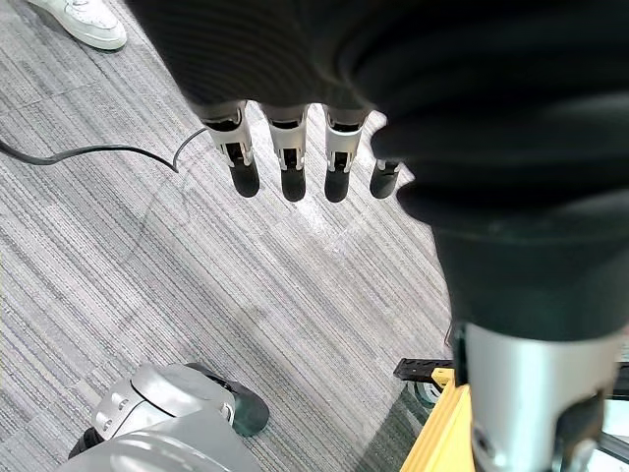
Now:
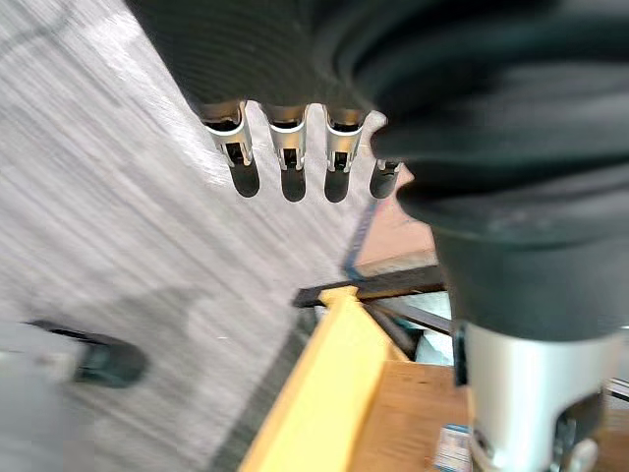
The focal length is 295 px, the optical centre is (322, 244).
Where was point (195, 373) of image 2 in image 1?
[305, 433]
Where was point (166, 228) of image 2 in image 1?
[290, 290]
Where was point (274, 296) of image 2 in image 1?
[378, 363]
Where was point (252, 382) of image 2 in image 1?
[355, 453]
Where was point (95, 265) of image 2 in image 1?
[236, 320]
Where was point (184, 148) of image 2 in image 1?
[308, 220]
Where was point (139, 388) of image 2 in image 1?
[257, 440]
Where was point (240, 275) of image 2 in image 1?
[348, 338]
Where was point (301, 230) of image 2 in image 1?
[405, 296]
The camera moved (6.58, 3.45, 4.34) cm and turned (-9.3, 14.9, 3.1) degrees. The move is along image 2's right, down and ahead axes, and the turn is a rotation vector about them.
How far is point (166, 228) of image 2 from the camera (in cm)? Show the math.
Same point in image 1: (290, 290)
Lens distortion: small
Corrected for the turn = (290, 290) rotated by (9.3, -14.9, -3.1) degrees = (210, 247)
Disparity in x = 210 - 166 = 44 px
Pixels from centre = 210 - 322 = -112 px
Depth = (focal length * move right - pixels from centre * move ahead) / disparity = (295 * 6.58 - (-112) * 4.34) / 44 = (1941.1 - (-486.08)) / 44 = 2427.18 / 44 = 55.2 cm
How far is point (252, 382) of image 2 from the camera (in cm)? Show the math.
Same point in image 1: (355, 453)
Lens distortion: small
Corrected for the turn = (355, 453) rotated by (9.3, -14.9, -3.1) degrees = (287, 388)
Disparity in x = 287 - 252 = 35 px
Pixels from centre = 287 - 322 = -35 px
Depth = (focal length * move right - pixels from centre * move ahead) / disparity = (295 * 6.58 - (-35) * 4.34) / 35 = (1941.1 - (-151.9)) / 35 = 2093 / 35 = 59.8 cm
